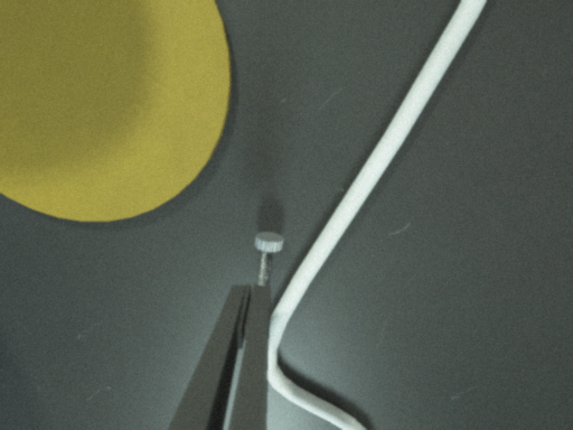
[request] Point <351, 5> from the bolt at <268, 246>, distance?
[reply] 0.077 meters
[request] Range to the bolt at <268, 246>?
[reply] 0.108 meters
[request] How much further away from here is point <346, 336> than point <351, 5>?
[reply] 0.034 meters
[request] Estimate the camera's range to the coaster at <109, 102>.
[reply] 0.100 meters
[request] Please tell me the depth of point <73, 16> as seen from the camera.
[reply] 0.093 meters
[request] What's the length of the vector from the coaster at <109, 102> to point <430, 138>?
[reply] 0.101 meters
[request] Work out how far point <430, 138> is from the camera's viewpoint.
[reply] 0.107 meters
[request] Give the 3D distance separating point <73, 16> and point <364, 33>.
[reply] 0.084 meters
